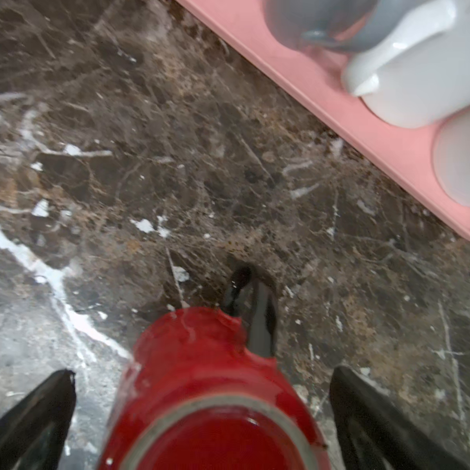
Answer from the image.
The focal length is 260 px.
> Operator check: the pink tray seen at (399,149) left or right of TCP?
right
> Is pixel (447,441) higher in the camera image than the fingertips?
no
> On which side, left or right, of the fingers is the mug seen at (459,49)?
right
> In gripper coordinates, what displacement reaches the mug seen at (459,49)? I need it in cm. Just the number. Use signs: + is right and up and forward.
[13.0, 10.5, 9.2]
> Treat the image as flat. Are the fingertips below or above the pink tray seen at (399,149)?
below
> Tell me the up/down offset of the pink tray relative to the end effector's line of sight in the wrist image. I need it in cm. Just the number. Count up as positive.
5.1
